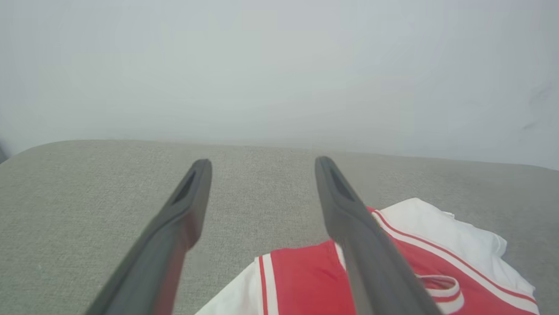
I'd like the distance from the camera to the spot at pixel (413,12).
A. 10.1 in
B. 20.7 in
B
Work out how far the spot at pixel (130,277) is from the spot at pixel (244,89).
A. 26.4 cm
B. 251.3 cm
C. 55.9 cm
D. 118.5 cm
C
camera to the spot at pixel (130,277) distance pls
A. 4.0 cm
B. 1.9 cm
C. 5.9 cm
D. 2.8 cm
C
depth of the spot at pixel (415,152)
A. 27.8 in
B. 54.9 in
A
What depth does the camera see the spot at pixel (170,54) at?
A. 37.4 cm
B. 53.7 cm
B
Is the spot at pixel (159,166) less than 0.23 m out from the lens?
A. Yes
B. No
B
